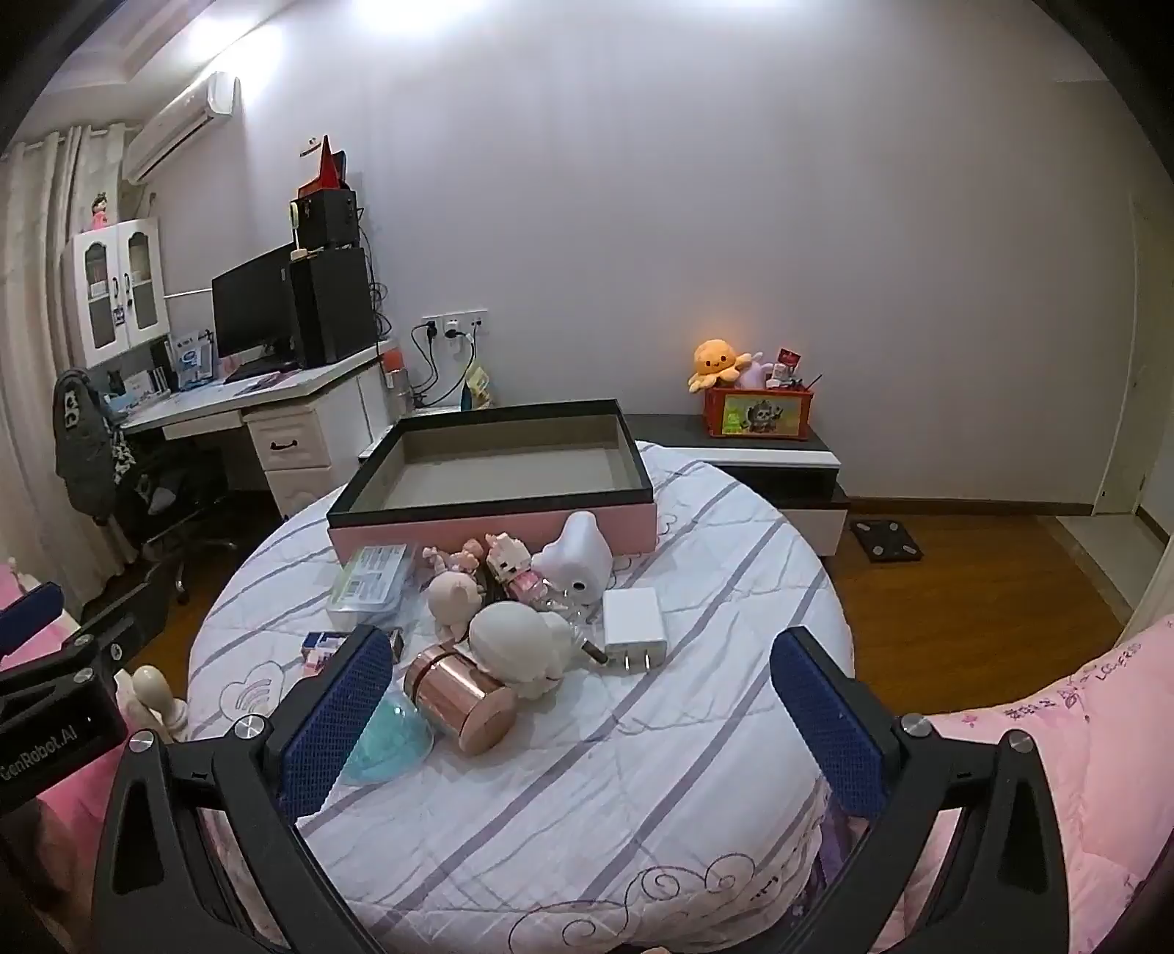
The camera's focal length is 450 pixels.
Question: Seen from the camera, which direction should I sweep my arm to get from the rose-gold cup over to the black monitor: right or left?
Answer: Left

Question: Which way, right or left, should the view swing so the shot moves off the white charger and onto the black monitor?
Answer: Left

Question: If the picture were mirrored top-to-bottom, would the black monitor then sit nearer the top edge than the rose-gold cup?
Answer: No

